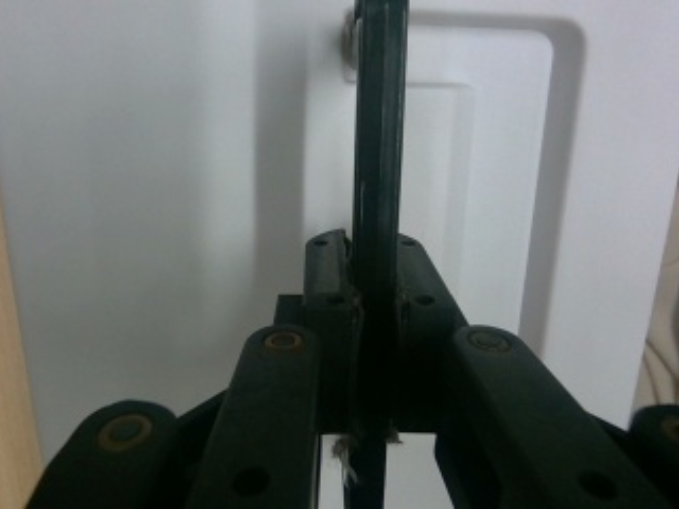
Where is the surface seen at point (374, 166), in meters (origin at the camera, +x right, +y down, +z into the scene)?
(0.006, -0.016, 0.085)

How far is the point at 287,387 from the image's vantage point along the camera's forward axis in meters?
0.064

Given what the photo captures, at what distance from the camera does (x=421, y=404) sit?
84 millimetres

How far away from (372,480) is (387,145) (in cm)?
6.4

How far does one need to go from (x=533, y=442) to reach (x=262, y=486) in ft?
0.105

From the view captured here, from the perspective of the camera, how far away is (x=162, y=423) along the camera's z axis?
59 millimetres

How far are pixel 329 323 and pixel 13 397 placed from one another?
278mm

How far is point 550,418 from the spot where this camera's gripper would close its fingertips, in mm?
61

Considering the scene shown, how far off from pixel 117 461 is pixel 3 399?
0.923ft

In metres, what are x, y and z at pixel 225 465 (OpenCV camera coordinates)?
(-0.013, 0.024, 0.051)

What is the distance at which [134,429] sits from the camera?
2.28 inches

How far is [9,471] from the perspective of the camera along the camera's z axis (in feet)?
0.906

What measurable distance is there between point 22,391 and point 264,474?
0.286m

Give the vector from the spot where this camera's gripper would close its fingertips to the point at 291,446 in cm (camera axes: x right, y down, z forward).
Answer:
(-0.9, 1.5, -6.0)

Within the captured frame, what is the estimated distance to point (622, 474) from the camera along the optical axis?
0.051m

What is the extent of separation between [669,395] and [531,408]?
399 millimetres

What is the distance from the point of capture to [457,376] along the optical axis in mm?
72

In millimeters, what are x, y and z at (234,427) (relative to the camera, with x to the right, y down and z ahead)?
(-13, 21, 56)

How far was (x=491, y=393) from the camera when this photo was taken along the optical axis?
0.064 m

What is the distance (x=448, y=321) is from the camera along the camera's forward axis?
0.082m
